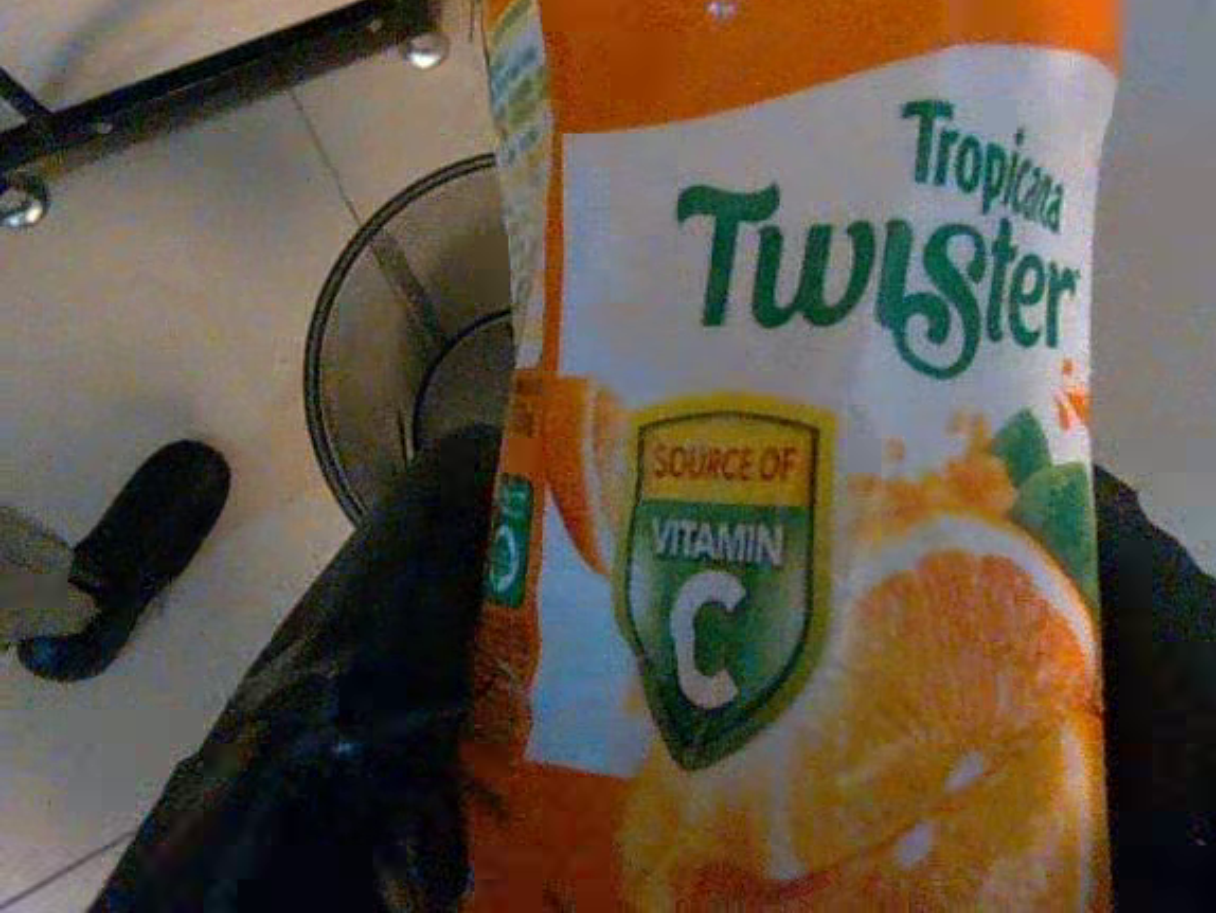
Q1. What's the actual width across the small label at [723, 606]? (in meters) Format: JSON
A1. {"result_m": 0.014}

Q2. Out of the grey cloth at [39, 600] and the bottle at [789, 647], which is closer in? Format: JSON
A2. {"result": "bottle"}

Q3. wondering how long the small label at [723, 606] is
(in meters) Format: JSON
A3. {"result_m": 0.025}

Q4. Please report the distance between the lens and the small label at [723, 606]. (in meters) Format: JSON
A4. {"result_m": 0.059}

